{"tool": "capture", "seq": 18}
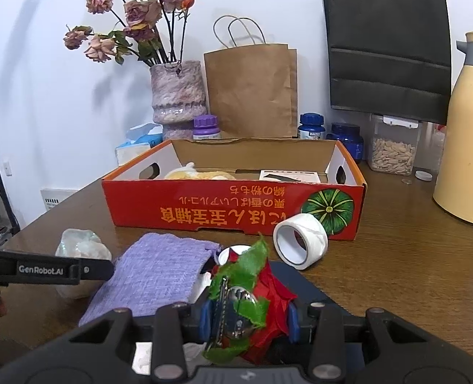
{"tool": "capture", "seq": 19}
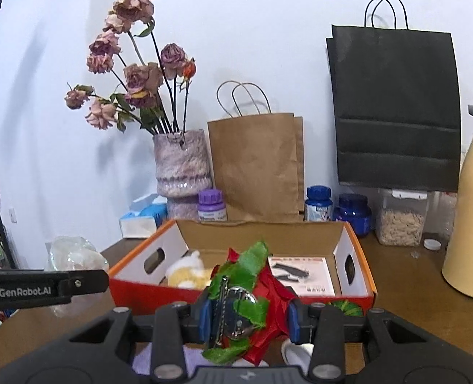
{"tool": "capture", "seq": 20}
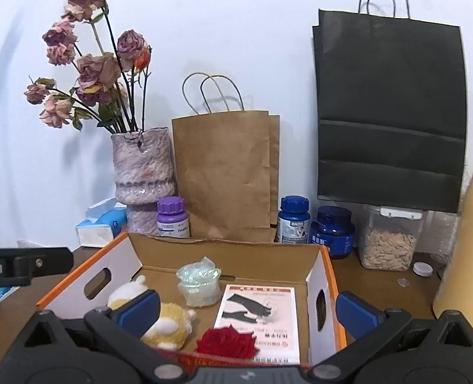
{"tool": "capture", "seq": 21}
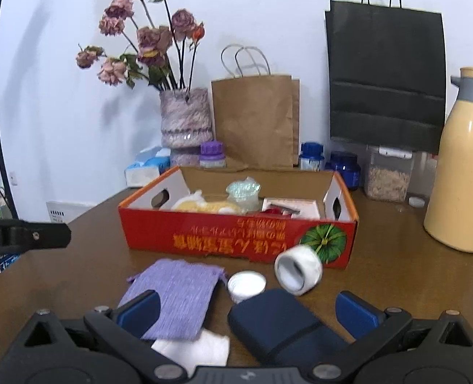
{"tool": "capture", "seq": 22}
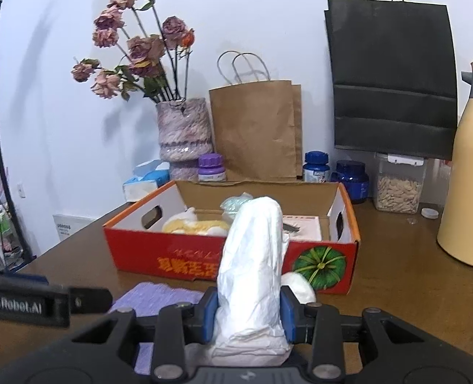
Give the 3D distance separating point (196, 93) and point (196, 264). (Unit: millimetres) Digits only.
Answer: 517
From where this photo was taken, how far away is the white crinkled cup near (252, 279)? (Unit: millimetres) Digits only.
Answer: 115
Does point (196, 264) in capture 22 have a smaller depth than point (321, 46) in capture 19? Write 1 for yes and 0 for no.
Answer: 1
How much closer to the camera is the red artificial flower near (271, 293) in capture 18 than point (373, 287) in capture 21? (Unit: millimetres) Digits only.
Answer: 171
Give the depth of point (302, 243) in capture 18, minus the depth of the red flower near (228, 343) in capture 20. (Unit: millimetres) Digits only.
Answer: 66
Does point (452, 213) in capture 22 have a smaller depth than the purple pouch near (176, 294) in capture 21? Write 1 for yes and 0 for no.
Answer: 0
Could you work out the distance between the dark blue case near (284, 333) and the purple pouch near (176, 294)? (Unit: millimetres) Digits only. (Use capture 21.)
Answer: 113
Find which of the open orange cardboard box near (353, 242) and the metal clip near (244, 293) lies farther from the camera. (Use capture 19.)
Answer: open orange cardboard box
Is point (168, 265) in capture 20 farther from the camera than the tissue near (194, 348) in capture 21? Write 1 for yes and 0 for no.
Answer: 1
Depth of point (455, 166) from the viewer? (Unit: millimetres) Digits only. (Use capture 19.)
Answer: 389
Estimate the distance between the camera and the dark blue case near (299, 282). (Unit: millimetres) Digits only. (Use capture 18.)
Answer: 200
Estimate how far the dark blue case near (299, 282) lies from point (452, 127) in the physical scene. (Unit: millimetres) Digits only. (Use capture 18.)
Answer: 364
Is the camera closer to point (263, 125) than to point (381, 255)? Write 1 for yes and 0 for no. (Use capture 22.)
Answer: 0
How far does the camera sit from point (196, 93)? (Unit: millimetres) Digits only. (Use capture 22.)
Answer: 686
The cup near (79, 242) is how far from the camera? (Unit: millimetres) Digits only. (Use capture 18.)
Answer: 225
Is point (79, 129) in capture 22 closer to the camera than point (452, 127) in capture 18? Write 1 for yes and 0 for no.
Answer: 0
